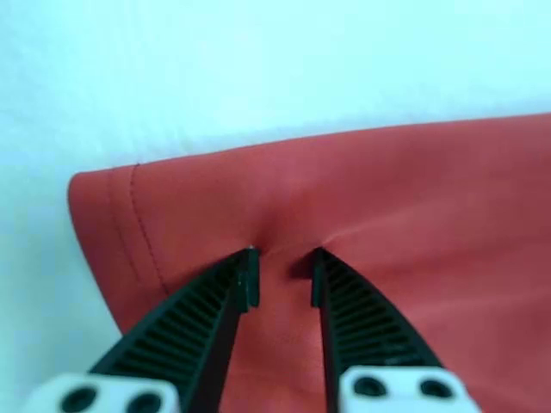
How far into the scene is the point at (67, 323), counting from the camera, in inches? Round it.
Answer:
Somewhere near 6 inches.
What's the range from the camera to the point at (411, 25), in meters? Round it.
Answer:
Estimated at 0.12 meters.
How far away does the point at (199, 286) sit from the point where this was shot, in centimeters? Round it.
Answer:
Its depth is about 11 centimeters.
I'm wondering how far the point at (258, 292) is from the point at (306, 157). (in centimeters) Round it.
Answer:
Approximately 5 centimeters.
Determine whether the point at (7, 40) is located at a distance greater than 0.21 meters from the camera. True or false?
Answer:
false
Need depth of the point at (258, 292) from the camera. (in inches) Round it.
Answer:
Looks like 5 inches.
